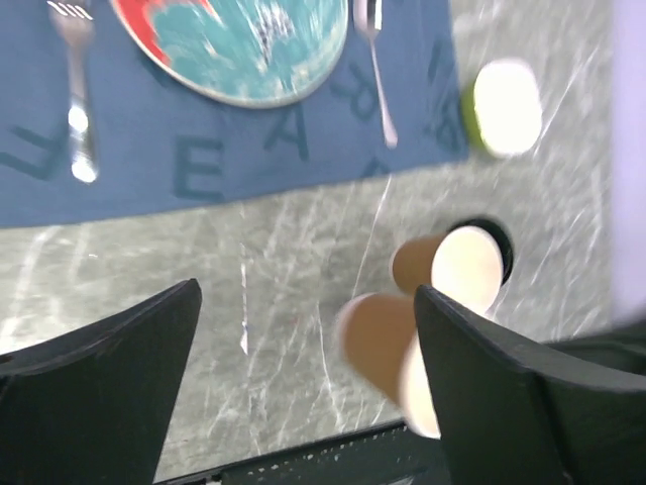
Query: what is distance of the spoon at (373, 29) to the camera
Result: 424 mm
Query: How far sideways must you move the gripper to be aligned with the spoon at (373, 29)?
Result: 57 mm right
